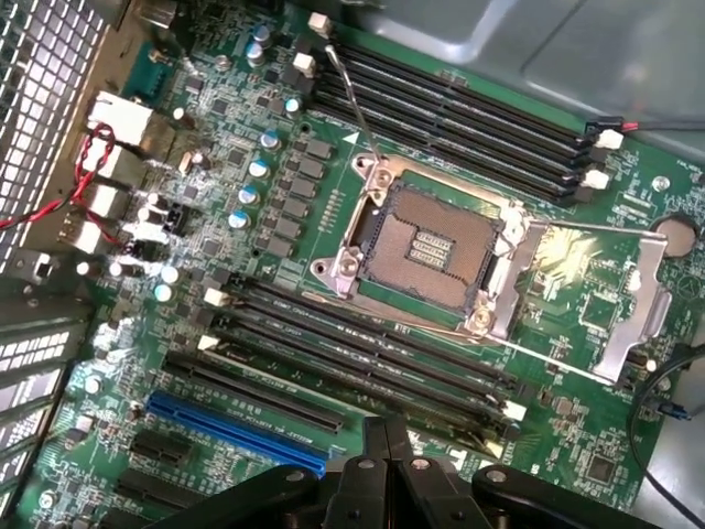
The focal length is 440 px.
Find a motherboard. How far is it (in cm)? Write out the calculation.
Location: (483, 281)
Edge pixels: (90, 255), (673, 349)
Size in the image = sqrt((673 - 90)**2 + (349 - 255)**2) = 591 px
True size ~ 29.7 cm
Distance from the camera = focal length * true size / size in the image = 440 * 29.7 / 591 = 22.1 cm
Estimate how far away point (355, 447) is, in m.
0.214
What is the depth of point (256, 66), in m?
0.216
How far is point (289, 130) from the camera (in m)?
0.216
